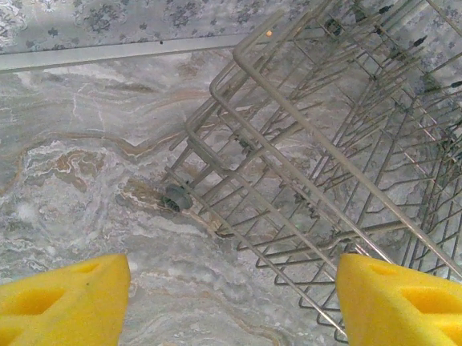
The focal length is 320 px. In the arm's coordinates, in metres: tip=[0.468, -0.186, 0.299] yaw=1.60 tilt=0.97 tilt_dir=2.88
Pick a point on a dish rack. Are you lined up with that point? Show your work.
Dish rack: at (329, 146)
Spot straight below the gripper: (131, 298)
Offset right in the image ≈ 0.070 m
Offset up in the image ≈ 0.071 m
Image right, in the arm's axes = (cos(yaw), sin(yaw)) = (cos(1.60), sin(1.60)) = (-0.029, 1.000)
Image up, in the arm's axes = (-sin(yaw), cos(yaw)) = (-1.000, -0.029)
Move = offset right × image right + offset up × image up = 0.070 × (-0.029, 1.000) + 0.071 × (-1.000, -0.029) = (-0.073, 0.068) m
Goal = tip + move = (0.468, -0.186) + (-0.073, 0.068) = (0.395, -0.118) m
Length of the move = √((-0.073)² + 0.068²) = 0.100 m
Lined up (within 0.02 m)? 0.100 ≥ 0.02, so no
